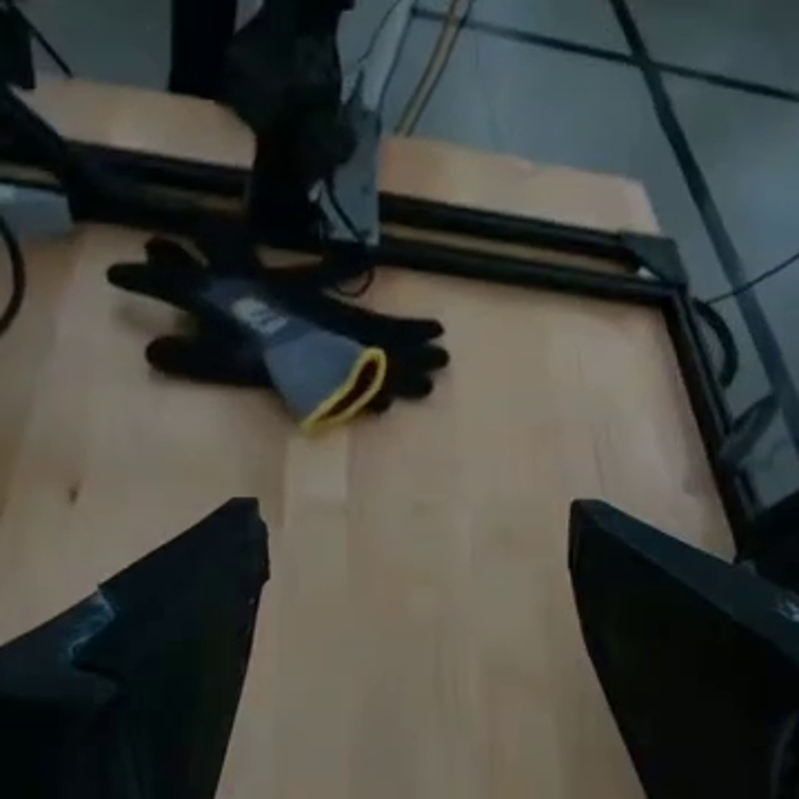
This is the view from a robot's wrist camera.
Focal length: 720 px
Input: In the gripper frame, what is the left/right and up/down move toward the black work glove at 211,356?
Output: 10.7 centimetres to the left, 9.3 centimetres down.
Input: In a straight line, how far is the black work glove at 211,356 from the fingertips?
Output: Approx. 42.0 centimetres.
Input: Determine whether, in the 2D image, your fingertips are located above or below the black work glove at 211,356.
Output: Below.
